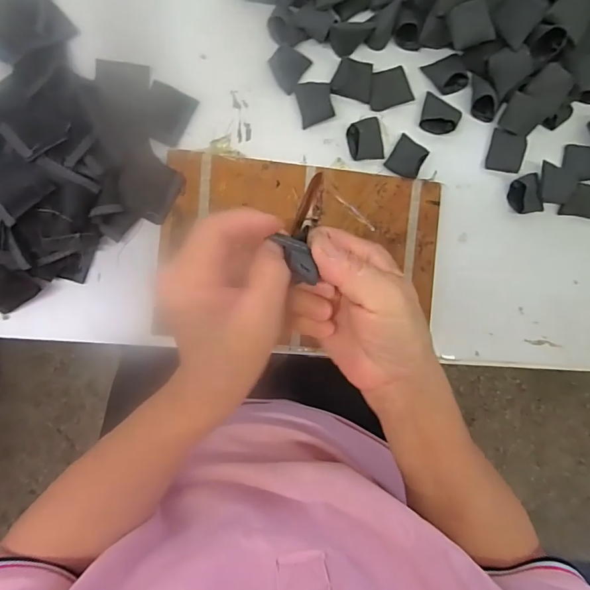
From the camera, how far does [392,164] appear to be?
0.429 m

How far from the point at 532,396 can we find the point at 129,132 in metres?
1.271

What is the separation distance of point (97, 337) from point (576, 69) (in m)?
0.548

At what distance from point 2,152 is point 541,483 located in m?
1.460

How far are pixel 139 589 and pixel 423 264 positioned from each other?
350 mm

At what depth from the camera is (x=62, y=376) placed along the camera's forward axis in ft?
3.750

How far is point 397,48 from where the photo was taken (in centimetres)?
44.0

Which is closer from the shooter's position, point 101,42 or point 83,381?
point 101,42

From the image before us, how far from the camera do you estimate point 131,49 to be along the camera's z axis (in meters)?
0.416

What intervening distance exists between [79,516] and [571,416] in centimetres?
139.6

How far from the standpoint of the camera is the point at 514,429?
1.223 m

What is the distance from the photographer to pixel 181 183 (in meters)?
0.405

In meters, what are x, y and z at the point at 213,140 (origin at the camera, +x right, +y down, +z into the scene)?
(-0.080, -0.153, 0.420)

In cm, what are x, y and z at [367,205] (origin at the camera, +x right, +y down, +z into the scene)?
(7.2, -8.9, 42.3)

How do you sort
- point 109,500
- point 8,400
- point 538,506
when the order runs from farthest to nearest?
point 538,506 > point 8,400 > point 109,500

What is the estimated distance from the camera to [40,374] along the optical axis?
3.722 feet

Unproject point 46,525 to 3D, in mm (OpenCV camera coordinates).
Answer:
(-161, 149, 274)

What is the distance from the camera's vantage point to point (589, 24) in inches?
16.10

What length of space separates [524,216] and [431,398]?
287mm

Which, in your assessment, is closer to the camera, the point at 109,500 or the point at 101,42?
the point at 109,500

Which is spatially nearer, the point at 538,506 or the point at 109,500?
the point at 109,500

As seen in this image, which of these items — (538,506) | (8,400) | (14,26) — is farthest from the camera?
(538,506)

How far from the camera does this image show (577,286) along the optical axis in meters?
0.460
